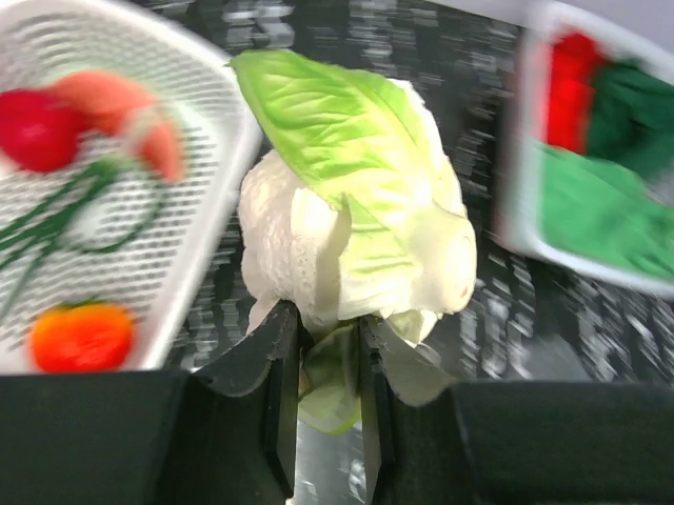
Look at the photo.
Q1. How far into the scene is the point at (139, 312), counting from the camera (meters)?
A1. 0.39 m from the camera.

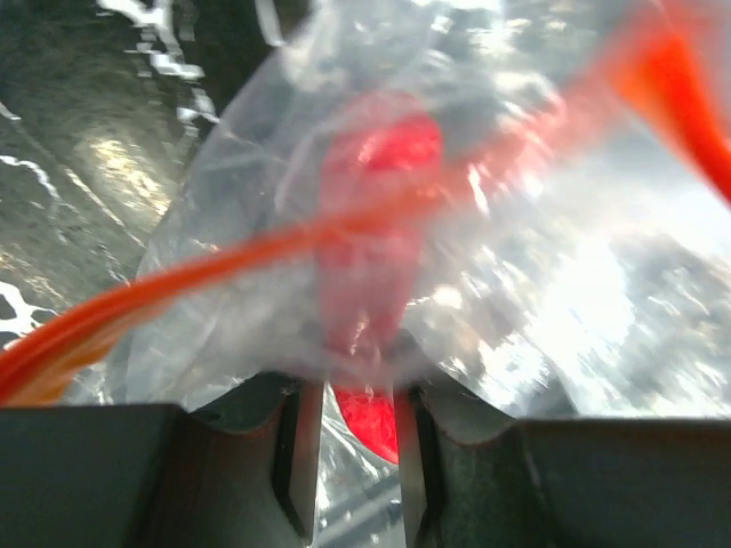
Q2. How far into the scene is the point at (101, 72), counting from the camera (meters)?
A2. 0.11 m from the camera.

